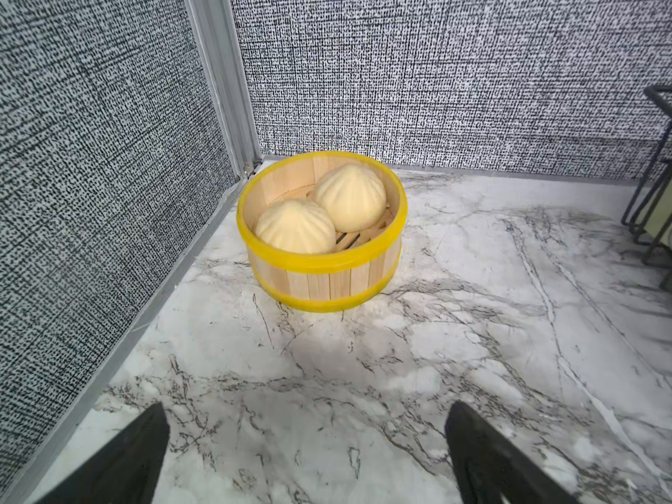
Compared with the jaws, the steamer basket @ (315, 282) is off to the right.
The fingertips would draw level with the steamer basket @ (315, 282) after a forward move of 13 centimetres.
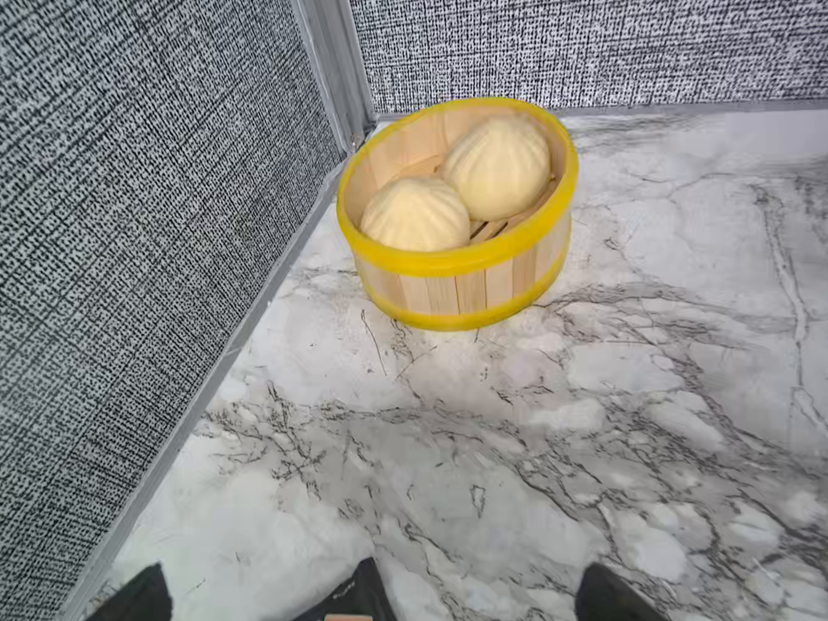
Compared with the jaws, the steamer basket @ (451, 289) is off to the right.
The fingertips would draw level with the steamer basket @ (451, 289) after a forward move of 18 centimetres.
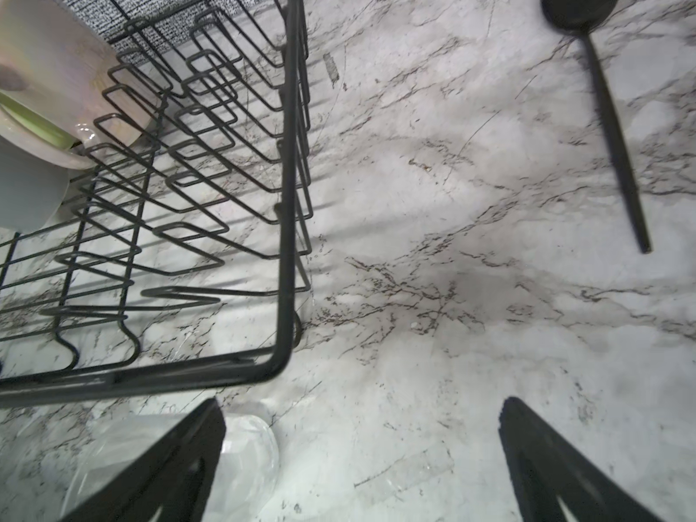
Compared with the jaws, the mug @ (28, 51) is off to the left.
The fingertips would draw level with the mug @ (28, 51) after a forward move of 18 centimetres.
